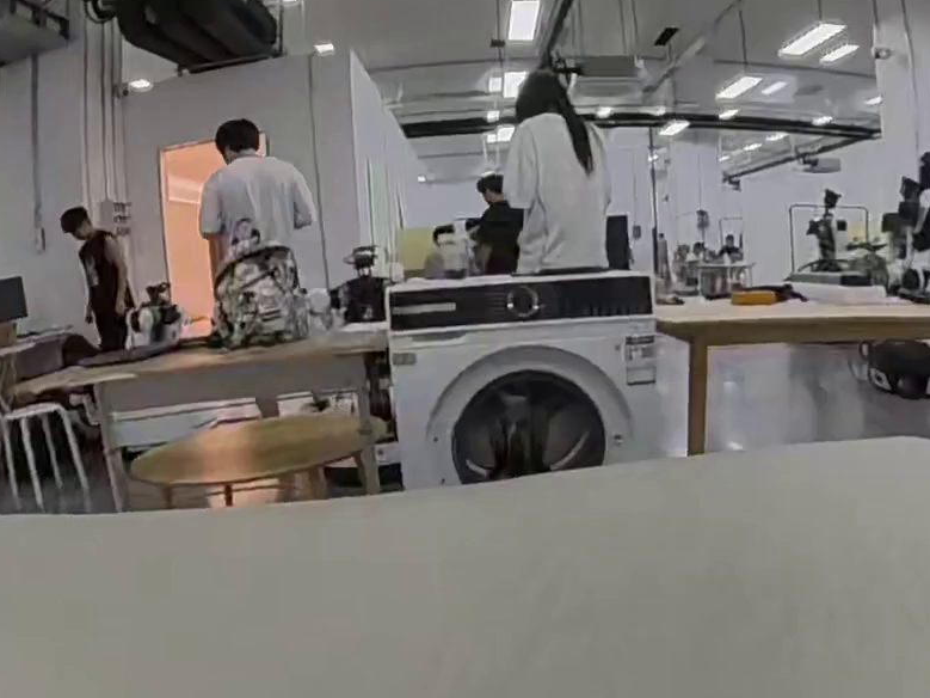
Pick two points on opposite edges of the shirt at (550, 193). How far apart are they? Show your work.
Real size ≈ 37.2 cm
Edges: (507, 193), (607, 193)
Apparent size = 607 − 507 = 100 px
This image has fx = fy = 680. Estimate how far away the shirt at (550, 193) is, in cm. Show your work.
Distance = focal length × real size ÷ apparent size = 680 × 37.2 ÷ 100 = 253.0 cm
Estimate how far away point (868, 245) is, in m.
5.915
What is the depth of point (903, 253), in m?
4.295
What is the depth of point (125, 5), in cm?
399.4
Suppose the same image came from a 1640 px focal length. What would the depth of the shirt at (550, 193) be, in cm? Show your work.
Distance = focal length × real size ÷ apparent size = 1640 × 37.2 ÷ 100 = 610.1 cm
